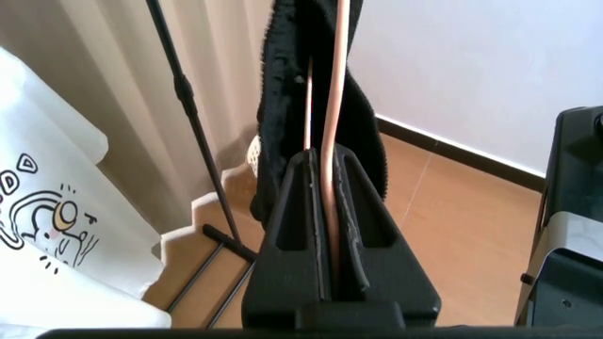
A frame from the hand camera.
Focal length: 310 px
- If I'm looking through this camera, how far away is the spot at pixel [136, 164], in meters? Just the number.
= 0.950
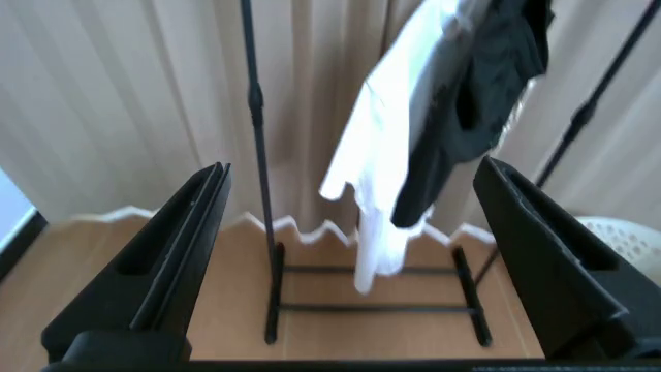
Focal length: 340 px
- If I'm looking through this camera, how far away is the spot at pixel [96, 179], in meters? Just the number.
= 1.276
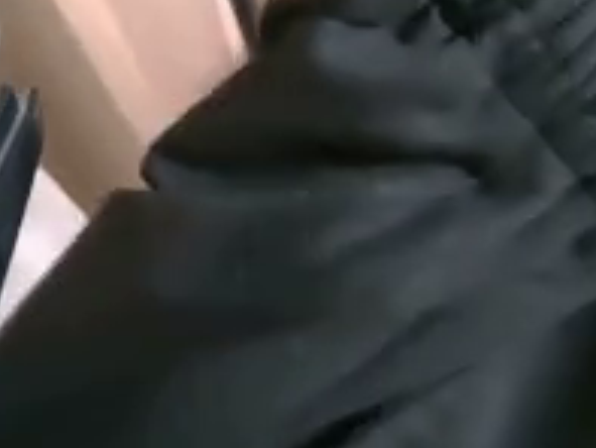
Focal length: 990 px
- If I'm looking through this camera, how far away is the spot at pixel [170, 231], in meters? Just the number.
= 0.169
